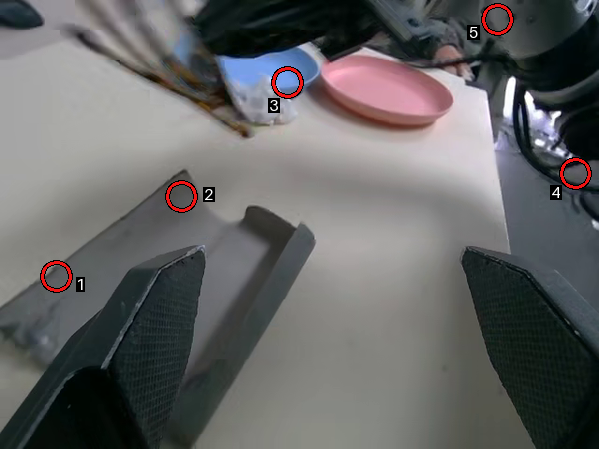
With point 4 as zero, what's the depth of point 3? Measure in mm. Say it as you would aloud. one hundred sixty-eight millimetres
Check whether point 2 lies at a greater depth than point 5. yep
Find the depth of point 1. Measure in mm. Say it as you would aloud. two hundred twenty-eight millimetres
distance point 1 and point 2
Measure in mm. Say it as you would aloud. one hundred seven millimetres
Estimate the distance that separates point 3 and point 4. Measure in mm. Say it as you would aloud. three hundred fifty-four millimetres
